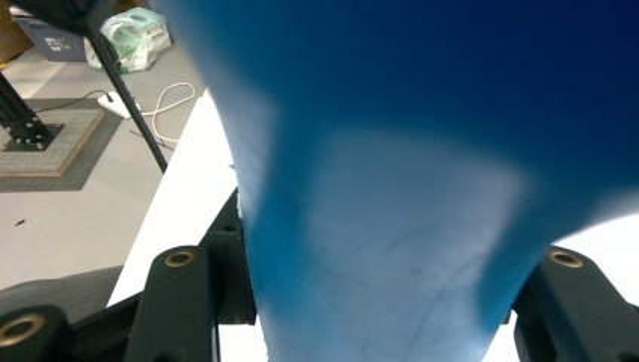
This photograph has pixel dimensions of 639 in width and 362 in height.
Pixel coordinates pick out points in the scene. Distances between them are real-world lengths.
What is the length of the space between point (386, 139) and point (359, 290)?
0.104ft

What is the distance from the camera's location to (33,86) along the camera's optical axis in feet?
5.21

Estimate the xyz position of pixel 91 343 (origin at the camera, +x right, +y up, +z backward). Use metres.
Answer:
(-0.044, -0.031, -0.062)

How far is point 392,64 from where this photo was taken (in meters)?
0.04

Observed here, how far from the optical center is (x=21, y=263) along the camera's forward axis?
97.4 cm

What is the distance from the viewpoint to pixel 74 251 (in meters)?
1.00

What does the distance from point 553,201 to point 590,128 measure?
1.2 cm

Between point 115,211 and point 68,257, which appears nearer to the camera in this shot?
point 68,257

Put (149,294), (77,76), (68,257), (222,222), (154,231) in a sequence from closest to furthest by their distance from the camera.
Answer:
(149,294) → (222,222) → (154,231) → (68,257) → (77,76)

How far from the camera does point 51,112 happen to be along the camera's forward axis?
4.744ft

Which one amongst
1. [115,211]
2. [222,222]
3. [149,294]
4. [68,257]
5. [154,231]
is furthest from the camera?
[115,211]

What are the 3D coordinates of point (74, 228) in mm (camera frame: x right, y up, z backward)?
(-796, -153, -1061)

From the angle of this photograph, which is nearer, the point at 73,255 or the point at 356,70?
the point at 356,70

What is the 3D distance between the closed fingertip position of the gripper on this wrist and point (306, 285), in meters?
0.05

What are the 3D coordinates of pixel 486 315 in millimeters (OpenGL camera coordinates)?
(36, -28, -69)

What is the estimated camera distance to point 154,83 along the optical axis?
165.4 cm

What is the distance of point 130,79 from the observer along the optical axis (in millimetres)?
1683

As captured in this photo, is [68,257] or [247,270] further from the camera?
[68,257]

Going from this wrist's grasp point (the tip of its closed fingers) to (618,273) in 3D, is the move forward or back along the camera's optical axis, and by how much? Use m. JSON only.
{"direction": "forward", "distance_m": 0.183}

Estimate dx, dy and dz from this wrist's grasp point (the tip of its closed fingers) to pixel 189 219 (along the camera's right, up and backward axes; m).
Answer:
(-0.142, -0.030, -0.223)

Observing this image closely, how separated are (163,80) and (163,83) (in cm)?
3.3

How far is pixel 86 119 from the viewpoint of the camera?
141.6 centimetres

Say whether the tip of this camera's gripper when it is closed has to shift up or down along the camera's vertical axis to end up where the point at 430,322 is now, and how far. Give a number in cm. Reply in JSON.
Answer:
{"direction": "down", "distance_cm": 2.0}

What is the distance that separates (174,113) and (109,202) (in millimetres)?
527

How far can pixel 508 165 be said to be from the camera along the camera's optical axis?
44mm

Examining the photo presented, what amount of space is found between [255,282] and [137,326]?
26mm

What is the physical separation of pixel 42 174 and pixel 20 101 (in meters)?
0.28
